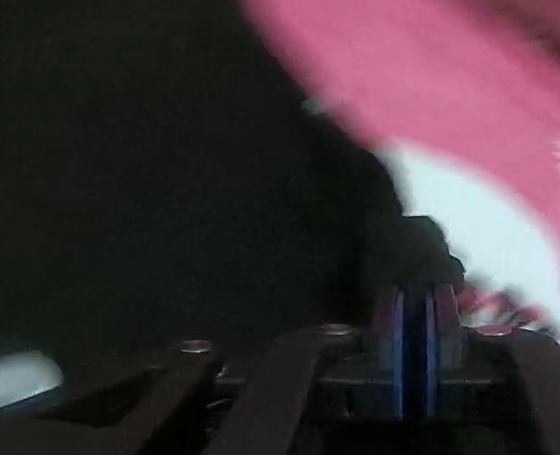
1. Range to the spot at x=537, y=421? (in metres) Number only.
0.069
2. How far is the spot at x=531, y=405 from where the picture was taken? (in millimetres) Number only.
73
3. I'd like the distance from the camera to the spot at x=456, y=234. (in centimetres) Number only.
26.0
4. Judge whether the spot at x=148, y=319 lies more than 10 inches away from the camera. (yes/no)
no
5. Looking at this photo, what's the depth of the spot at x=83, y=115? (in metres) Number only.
0.211
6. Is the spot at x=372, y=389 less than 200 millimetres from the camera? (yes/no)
yes
